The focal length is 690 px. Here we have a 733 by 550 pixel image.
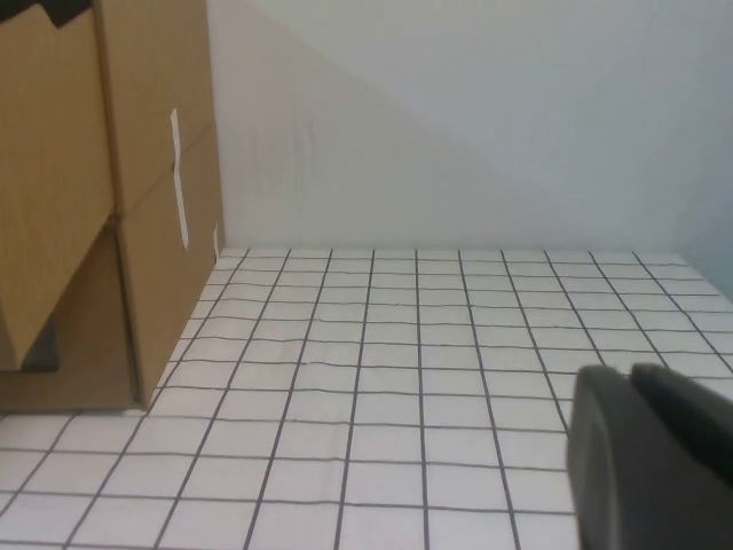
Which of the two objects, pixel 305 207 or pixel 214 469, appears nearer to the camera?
pixel 214 469

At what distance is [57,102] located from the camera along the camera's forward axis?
13.26 inches

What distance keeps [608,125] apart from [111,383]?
1.787 feet

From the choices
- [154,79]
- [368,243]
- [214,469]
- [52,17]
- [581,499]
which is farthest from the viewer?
[368,243]

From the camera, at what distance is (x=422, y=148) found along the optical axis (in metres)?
0.74

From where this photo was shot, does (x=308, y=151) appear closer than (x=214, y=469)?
No

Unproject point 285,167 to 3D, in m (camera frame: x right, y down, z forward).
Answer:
(-0.078, -0.126, 0.756)

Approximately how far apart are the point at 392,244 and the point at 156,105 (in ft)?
1.15

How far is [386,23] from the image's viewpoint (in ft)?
2.26

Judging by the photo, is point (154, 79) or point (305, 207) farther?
point (305, 207)

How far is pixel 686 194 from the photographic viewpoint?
0.75 m

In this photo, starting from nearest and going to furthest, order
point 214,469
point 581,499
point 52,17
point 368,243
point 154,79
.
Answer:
point 581,499, point 52,17, point 214,469, point 154,79, point 368,243

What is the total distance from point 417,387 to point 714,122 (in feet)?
1.48

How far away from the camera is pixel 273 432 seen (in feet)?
1.52

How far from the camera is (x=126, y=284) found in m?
0.45

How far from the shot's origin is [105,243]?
1.425ft

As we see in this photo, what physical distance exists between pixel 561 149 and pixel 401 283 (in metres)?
0.23

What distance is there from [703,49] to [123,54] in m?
0.56

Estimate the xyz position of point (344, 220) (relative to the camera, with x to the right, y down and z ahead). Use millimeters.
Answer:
(-15, -70, 778)

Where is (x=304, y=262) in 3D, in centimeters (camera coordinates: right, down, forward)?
(-5.8, -2.2, 74.9)

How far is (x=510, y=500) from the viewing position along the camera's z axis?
0.40 metres

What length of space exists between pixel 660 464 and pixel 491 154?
2.241 ft

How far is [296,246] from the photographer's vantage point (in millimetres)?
792
